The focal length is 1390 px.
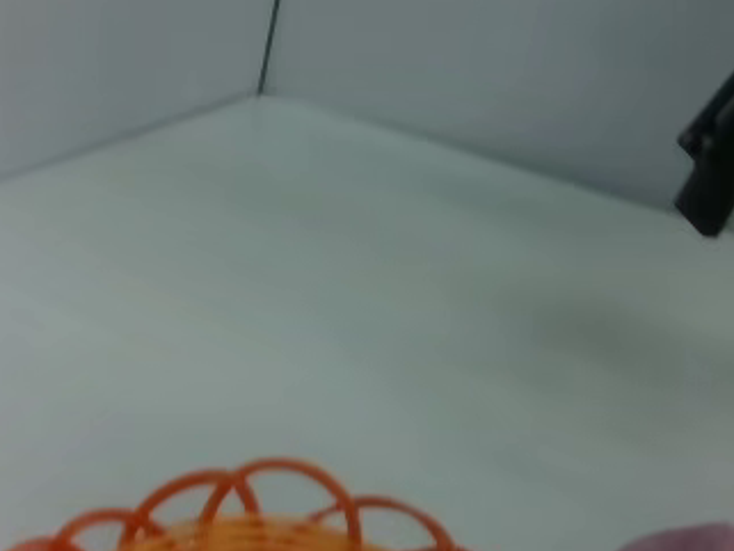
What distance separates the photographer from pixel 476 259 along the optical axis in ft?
2.321

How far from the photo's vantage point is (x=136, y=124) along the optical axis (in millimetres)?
762

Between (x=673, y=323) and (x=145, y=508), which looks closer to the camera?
(x=145, y=508)

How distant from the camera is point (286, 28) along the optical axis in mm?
896

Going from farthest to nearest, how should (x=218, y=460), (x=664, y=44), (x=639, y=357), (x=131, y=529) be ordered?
(x=664, y=44), (x=639, y=357), (x=218, y=460), (x=131, y=529)

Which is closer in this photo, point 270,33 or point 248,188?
point 248,188

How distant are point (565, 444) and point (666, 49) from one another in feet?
1.155

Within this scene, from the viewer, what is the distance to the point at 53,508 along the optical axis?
0.430 meters

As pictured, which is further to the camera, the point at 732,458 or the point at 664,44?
the point at 664,44

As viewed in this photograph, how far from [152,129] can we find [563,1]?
0.252 m

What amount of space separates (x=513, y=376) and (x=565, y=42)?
313 mm

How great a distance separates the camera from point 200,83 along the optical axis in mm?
812

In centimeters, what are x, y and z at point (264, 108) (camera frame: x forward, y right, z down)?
(87.4, -6.4, -10.5)

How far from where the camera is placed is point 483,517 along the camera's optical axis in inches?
18.92

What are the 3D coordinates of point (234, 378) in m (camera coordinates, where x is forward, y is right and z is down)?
(0.534, -0.051, 0.040)

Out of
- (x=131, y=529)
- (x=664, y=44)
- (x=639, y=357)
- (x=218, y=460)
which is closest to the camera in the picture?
(x=131, y=529)

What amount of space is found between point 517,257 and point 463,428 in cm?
20.2

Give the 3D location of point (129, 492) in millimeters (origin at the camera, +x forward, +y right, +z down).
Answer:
(448, -77, 71)

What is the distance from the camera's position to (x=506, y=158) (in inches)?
34.40

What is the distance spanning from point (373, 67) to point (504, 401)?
37.0 cm

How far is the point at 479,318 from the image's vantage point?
0.637 m

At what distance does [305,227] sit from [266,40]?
0.740 feet

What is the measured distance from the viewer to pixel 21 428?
46.8cm
